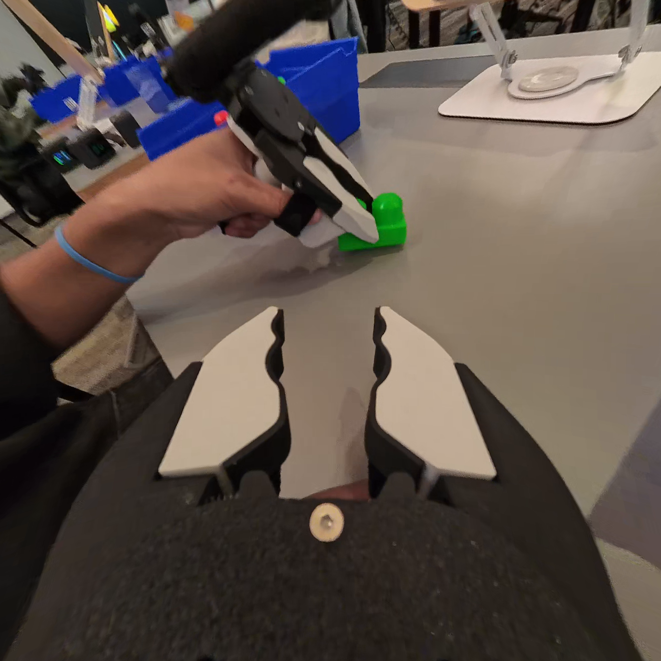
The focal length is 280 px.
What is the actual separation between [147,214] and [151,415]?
204 millimetres

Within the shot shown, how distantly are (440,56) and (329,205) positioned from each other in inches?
23.31

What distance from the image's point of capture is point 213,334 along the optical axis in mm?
276

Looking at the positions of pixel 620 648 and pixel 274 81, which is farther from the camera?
pixel 274 81

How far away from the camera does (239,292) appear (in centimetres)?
30.3

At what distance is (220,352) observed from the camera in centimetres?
9.5

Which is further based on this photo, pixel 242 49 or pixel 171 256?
pixel 171 256

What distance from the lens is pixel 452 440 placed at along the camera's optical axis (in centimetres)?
6.8

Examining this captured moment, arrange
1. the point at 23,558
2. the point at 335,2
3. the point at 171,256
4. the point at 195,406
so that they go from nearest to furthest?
the point at 195,406 < the point at 335,2 < the point at 23,558 < the point at 171,256

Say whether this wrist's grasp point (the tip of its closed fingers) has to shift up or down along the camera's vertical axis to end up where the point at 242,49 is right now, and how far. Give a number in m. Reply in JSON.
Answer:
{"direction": "up", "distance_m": 0.153}

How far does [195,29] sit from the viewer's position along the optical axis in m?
0.16

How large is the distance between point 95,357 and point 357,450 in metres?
1.84

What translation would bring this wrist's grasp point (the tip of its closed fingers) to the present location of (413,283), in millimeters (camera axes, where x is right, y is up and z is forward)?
(74, 32, 100)

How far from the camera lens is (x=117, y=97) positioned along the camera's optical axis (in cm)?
116.0

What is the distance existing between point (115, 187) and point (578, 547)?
30.1 cm

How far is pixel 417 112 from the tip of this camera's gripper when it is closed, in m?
0.46

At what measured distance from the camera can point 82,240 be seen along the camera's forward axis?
223 mm

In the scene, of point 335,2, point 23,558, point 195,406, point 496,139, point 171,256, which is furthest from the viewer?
point 171,256

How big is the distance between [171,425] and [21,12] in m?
1.36

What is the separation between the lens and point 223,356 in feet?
0.31

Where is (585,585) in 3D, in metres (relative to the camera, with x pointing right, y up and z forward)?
(0.042, -0.042, 0.045)

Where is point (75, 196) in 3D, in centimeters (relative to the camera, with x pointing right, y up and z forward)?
(-155.4, 82.0, 169.2)

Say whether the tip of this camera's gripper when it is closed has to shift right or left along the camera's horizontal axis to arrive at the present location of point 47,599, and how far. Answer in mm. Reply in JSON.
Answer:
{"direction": "left", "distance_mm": 44}

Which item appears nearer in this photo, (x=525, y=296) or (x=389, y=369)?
(x=389, y=369)

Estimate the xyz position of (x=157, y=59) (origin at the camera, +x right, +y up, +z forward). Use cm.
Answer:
(-44.0, 68.9, 70.4)

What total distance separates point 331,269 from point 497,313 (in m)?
0.15

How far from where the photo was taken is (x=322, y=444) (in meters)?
0.19
